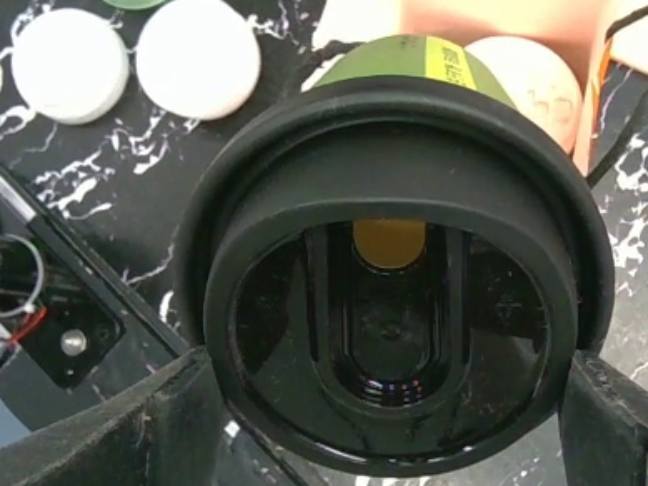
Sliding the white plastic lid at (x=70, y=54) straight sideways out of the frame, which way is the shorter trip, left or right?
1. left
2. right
1
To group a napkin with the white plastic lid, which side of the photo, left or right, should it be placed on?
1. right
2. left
2
